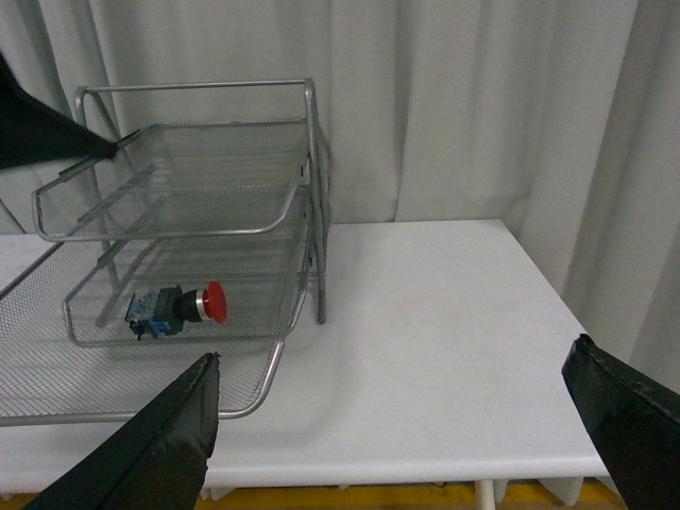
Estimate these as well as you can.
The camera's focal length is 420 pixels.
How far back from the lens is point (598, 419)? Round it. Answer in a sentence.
Point (598, 419) has a depth from the camera of 0.09 m.
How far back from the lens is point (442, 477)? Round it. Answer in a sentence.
Point (442, 477) has a depth from the camera of 0.36 m.
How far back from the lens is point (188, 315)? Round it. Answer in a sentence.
Point (188, 315) has a depth from the camera of 0.41 m.
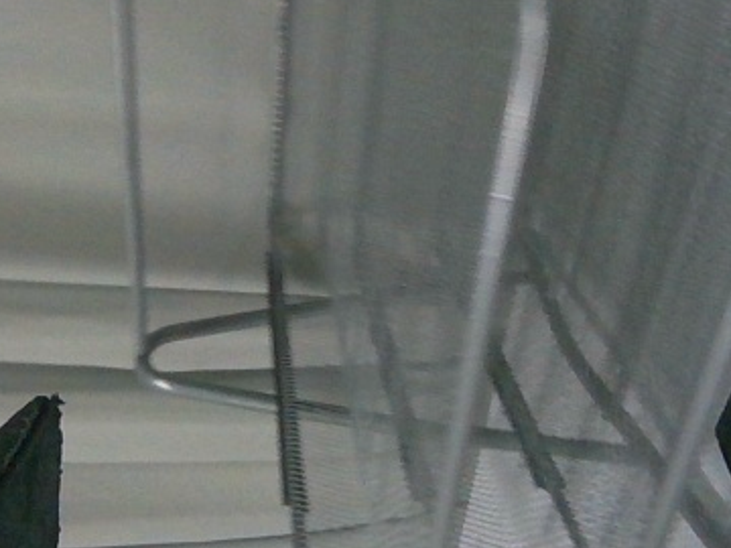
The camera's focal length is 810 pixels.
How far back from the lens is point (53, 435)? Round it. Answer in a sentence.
Point (53, 435) has a depth from the camera of 0.09 m.
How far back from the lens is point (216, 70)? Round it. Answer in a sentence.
Point (216, 70) has a depth from the camera of 0.49 m.
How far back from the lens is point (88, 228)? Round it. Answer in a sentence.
Point (88, 228) has a depth from the camera of 0.51 m.
